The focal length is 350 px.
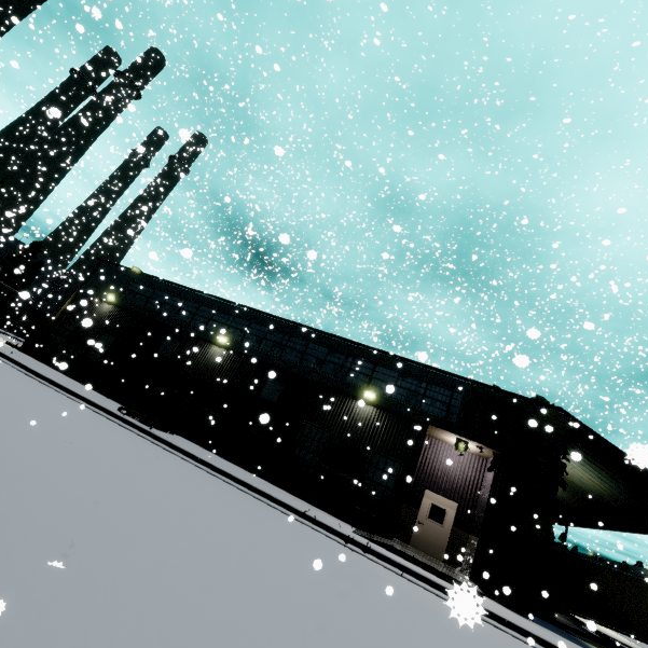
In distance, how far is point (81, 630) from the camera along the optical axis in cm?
250

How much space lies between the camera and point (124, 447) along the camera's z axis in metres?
9.70

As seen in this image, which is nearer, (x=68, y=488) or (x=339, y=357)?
(x=68, y=488)

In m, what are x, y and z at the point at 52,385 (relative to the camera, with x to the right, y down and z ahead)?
(-11.91, 2.74, 15.18)

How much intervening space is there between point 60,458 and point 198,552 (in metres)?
3.28

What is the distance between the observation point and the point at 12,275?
5507 cm

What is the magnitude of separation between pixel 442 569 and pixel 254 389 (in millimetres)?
11212

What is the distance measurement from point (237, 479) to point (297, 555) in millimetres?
5913

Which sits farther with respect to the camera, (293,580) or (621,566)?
(621,566)

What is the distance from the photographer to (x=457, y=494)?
52.3ft

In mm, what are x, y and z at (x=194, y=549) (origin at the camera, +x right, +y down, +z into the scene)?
(-1861, 3263, 4947)

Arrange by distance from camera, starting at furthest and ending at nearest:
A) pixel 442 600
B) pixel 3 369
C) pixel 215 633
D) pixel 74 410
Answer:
1. pixel 3 369
2. pixel 74 410
3. pixel 442 600
4. pixel 215 633

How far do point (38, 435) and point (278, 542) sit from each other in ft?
17.8

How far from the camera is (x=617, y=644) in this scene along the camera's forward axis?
1934cm

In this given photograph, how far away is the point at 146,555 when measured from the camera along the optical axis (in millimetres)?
4056

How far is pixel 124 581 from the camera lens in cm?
333

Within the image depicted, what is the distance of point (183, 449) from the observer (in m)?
13.2

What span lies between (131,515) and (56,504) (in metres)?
1.06

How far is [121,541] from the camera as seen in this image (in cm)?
411

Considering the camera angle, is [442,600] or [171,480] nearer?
[171,480]

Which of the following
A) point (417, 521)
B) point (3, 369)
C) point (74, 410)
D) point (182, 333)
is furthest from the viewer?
point (182, 333)

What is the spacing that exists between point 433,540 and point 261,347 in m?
12.6

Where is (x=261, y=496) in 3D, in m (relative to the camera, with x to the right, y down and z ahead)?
(-2.19, 6.10, 12.08)
